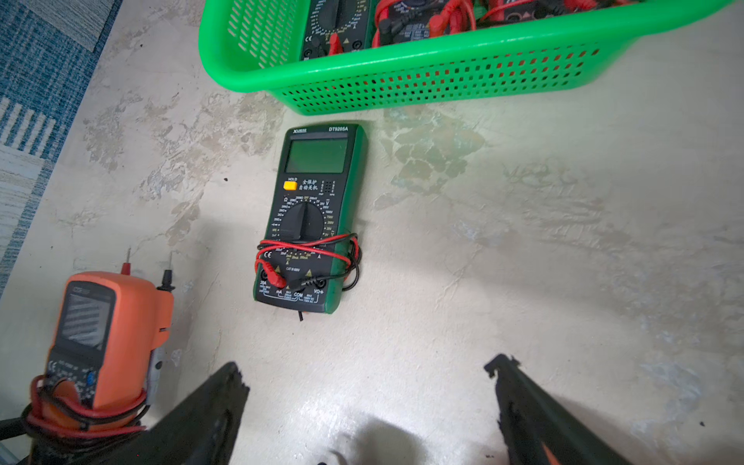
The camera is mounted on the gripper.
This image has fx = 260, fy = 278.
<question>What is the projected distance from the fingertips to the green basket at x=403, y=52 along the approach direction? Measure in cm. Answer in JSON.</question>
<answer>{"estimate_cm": 13.8}</answer>
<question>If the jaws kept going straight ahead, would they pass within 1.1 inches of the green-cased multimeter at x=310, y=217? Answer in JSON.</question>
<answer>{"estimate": false}</answer>
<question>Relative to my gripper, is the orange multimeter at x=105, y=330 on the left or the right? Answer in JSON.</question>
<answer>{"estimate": "left"}</answer>
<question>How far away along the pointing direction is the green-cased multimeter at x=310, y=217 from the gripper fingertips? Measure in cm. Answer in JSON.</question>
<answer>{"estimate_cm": 15.7}</answer>
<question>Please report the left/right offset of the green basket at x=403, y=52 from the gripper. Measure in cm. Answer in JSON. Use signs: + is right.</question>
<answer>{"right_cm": 2.2}</answer>
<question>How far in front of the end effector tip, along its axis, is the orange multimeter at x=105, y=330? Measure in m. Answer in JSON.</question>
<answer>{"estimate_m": 0.079}</answer>
